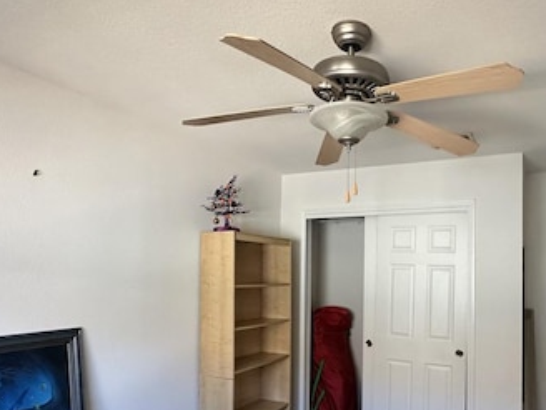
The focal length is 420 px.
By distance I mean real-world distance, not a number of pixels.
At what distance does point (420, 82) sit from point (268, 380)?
3006 mm

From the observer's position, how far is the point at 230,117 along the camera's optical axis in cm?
172

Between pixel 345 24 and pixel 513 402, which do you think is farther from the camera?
pixel 513 402

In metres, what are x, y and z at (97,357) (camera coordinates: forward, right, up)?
(2.44, -0.91, -0.84)

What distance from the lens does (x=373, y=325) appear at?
133 inches

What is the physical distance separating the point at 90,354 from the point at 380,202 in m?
2.23

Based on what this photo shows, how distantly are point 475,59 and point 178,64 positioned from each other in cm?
123

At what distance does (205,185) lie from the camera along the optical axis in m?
3.19

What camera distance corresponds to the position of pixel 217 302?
9.84 ft

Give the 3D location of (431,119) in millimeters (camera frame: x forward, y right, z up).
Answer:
(2290, 899, 472)

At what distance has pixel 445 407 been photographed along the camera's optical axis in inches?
114

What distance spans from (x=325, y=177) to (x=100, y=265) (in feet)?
6.23

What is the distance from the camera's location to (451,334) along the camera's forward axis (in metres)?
2.96

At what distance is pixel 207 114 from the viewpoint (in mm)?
2545

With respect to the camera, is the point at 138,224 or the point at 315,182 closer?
the point at 138,224

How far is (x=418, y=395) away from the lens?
3.05 meters

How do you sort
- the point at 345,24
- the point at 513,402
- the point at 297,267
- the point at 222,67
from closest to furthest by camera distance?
the point at 345,24
the point at 222,67
the point at 513,402
the point at 297,267

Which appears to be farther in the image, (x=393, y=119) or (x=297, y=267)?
(x=297, y=267)

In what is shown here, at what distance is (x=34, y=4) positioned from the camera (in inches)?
68.4

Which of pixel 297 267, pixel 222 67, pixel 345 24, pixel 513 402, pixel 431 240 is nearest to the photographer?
pixel 345 24

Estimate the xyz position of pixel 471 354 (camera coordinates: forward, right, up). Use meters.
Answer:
(2.77, 1.47, -1.10)

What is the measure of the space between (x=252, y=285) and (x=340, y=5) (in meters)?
2.17

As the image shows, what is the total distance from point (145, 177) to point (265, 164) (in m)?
1.07
